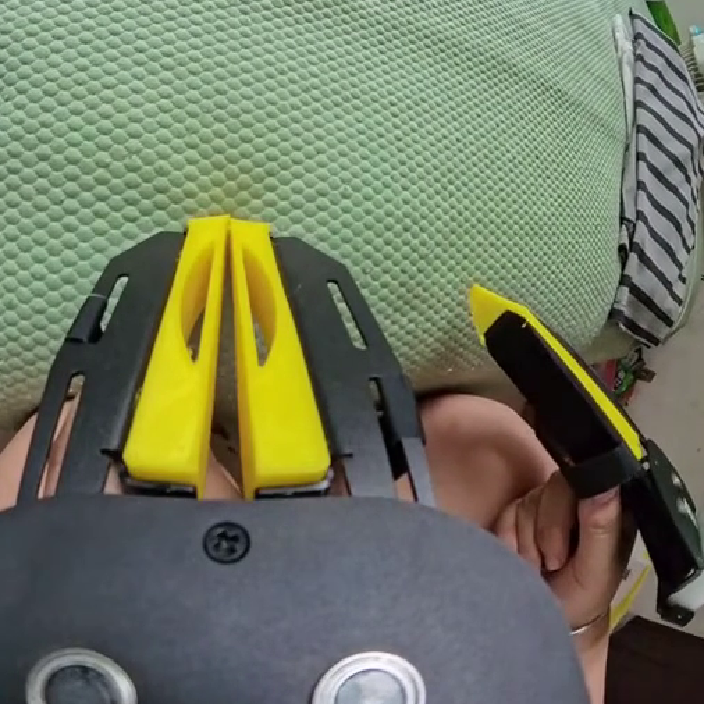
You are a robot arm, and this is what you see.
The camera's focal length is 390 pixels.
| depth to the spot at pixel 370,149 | 0.218 meters |
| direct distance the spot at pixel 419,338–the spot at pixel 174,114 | 0.207 meters |
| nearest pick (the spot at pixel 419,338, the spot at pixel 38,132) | the spot at pixel 38,132 |
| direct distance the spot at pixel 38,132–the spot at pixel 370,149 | 0.190 meters |
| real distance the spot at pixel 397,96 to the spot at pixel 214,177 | 0.140 meters |
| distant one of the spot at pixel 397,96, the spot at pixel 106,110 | the spot at pixel 397,96 |
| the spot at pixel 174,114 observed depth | 0.155 meters |
